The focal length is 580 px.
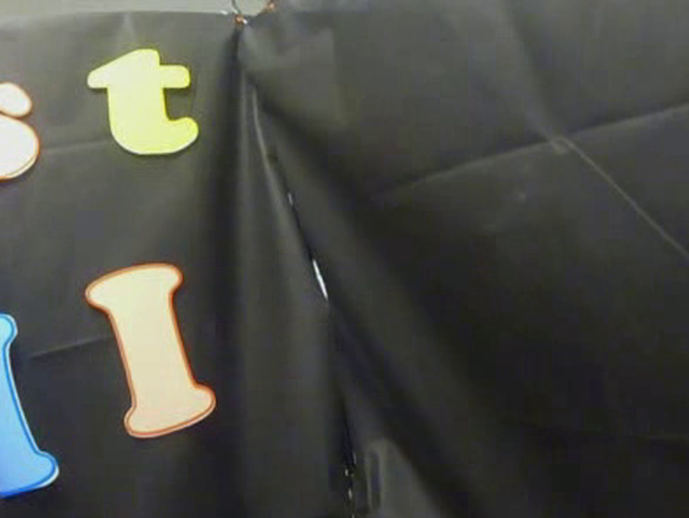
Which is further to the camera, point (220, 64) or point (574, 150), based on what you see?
point (220, 64)

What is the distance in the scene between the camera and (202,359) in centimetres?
91.7

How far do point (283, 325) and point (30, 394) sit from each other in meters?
0.45

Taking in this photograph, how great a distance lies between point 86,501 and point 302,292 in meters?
0.54

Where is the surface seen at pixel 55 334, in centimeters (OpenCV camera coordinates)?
(-45.0, 11.8, 78.2)

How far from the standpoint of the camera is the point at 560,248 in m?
0.59

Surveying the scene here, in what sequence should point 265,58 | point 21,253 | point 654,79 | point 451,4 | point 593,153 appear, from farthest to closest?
point 265,58, point 21,253, point 451,4, point 593,153, point 654,79

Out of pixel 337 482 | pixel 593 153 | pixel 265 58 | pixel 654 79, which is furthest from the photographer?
pixel 265 58

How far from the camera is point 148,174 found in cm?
95.4

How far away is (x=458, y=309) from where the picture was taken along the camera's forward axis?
0.73 m

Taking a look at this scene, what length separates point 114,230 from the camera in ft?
2.92

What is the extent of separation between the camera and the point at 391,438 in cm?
89.9

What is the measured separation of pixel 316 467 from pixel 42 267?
607 millimetres

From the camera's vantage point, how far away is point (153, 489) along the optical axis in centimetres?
80.2

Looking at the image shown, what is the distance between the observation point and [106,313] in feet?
2.75

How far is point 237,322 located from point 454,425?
0.44 metres

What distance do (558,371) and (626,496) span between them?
188mm

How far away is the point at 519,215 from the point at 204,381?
60.1 centimetres

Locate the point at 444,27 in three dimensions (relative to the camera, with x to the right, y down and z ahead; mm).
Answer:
(140, -360, 693)

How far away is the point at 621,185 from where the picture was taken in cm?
52.4

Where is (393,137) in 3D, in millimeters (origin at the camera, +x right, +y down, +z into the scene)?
(72, -199, 787)

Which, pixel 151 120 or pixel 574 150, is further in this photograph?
pixel 151 120
